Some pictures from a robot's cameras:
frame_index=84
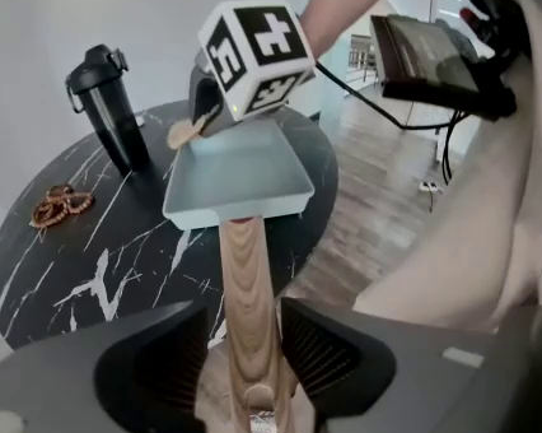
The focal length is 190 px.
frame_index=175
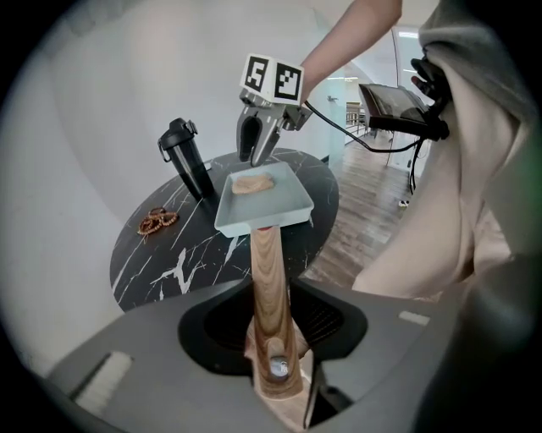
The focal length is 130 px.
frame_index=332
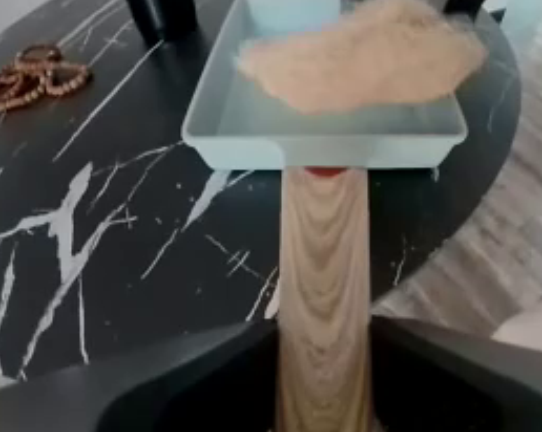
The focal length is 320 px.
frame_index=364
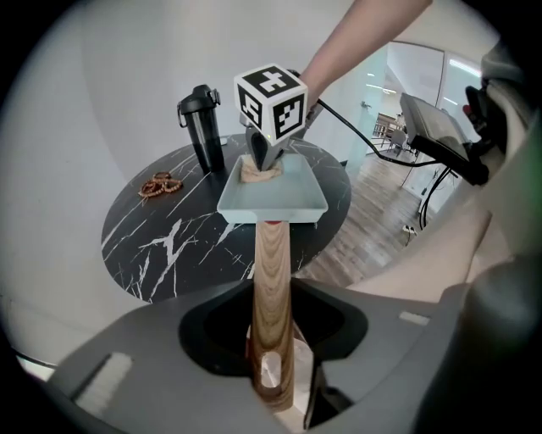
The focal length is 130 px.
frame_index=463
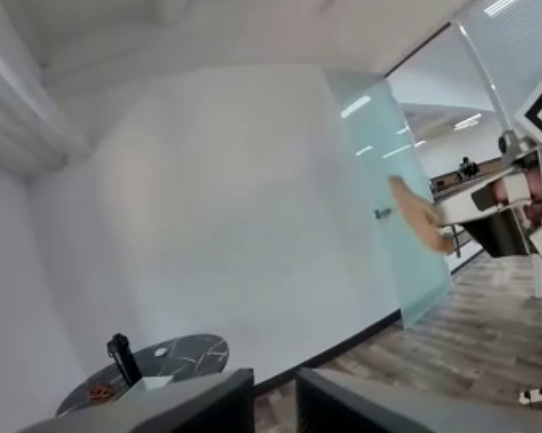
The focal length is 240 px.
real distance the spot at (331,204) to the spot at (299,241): 390 mm.
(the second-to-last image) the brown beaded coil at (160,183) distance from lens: 287 mm.
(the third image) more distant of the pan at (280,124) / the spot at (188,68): The spot at (188,68).
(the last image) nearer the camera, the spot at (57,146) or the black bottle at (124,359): The black bottle at (124,359).
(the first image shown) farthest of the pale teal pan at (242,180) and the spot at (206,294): The pale teal pan at (242,180).
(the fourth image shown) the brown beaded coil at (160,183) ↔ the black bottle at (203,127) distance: 194 mm.
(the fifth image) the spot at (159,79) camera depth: 1669 mm.
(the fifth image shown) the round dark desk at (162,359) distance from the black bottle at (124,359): 234 mm.
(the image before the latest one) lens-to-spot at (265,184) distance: 269 mm.
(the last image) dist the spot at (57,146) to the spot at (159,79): 879 mm.
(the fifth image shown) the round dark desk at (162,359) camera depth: 944 mm.
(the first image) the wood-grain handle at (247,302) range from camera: 97 mm.
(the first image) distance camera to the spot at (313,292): 865 mm.
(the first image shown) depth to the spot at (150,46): 559 mm.
